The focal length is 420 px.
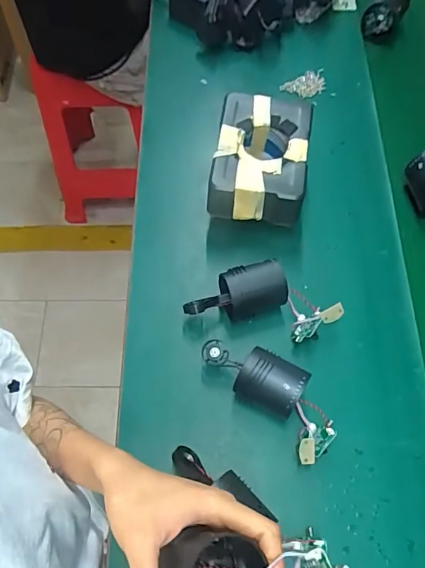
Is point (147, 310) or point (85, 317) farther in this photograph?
point (85, 317)

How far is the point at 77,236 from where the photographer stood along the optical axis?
1552 mm

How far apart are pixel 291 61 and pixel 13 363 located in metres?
0.672

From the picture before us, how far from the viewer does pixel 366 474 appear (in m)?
0.410

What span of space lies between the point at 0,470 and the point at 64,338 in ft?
3.648

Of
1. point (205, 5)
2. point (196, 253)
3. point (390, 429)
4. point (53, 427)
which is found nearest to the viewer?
point (53, 427)

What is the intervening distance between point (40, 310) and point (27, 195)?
0.551 metres

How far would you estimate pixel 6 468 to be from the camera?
0.842 feet

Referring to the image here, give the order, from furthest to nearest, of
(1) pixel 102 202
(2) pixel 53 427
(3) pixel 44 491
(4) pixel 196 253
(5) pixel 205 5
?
1. (1) pixel 102 202
2. (5) pixel 205 5
3. (4) pixel 196 253
4. (2) pixel 53 427
5. (3) pixel 44 491

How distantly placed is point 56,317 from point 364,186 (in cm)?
102.0

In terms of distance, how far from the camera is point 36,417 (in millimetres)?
386

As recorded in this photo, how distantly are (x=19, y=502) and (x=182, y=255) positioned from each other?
36.7cm

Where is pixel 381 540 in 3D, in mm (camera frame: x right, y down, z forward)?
(170, 254, 374)

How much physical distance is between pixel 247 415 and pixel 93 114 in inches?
64.88

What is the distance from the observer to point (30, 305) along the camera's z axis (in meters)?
1.355

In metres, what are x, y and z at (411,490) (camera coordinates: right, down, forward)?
(0.204, 0.212, 0.398)

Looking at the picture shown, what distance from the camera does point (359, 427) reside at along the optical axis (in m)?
0.440

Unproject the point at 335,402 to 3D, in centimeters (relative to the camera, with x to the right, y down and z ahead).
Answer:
(13.9, 13.5, 45.8)

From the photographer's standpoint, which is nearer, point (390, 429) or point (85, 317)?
point (390, 429)

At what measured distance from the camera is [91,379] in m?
1.243

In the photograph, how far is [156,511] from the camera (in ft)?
0.774

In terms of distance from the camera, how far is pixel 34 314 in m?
1.338

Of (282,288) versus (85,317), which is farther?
(85,317)
